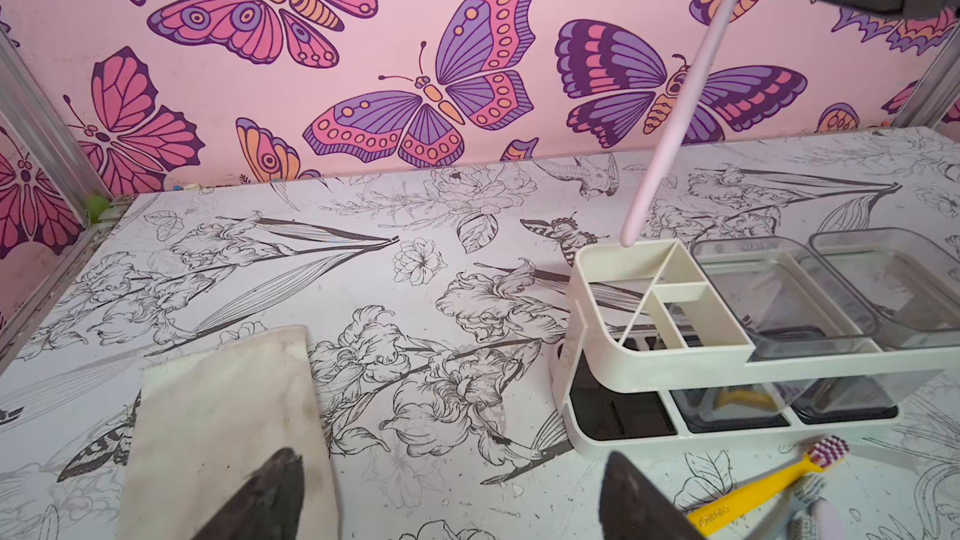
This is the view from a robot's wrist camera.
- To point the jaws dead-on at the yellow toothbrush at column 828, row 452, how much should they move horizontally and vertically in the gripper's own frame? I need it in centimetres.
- right by 24.6 centimetres, down by 14.1 centimetres
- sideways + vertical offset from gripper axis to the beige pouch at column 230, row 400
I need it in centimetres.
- left by 16.6 centimetres, down by 14.5 centimetres
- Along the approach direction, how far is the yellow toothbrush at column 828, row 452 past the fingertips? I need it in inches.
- roughly 4.4 inches
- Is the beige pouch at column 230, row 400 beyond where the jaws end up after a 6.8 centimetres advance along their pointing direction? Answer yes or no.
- yes
